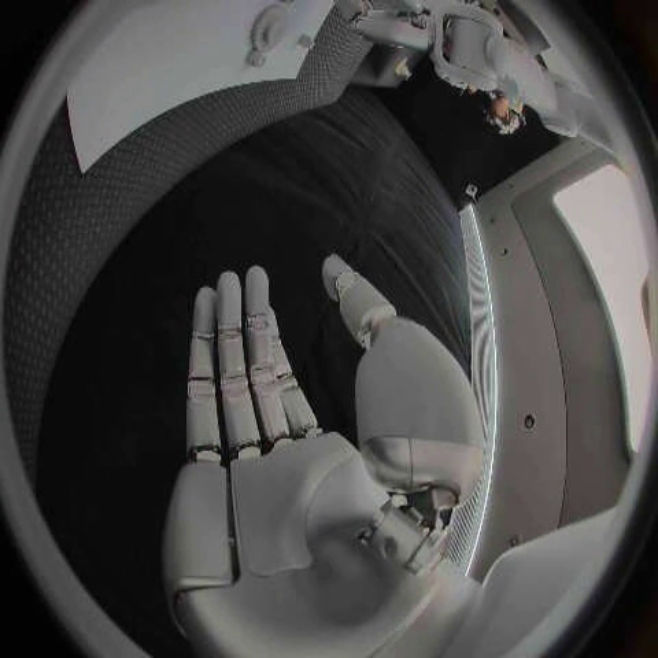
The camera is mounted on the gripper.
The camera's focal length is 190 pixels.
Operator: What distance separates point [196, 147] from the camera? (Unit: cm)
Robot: 18.0 centimeters.
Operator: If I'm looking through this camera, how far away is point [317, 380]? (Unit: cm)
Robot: 60.1 centimeters.
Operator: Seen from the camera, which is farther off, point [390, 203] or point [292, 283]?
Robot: Point [390, 203].
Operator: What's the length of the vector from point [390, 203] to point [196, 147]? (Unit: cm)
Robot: 127.0 centimeters.
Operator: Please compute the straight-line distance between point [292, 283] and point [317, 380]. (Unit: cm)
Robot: 28.0 centimeters.
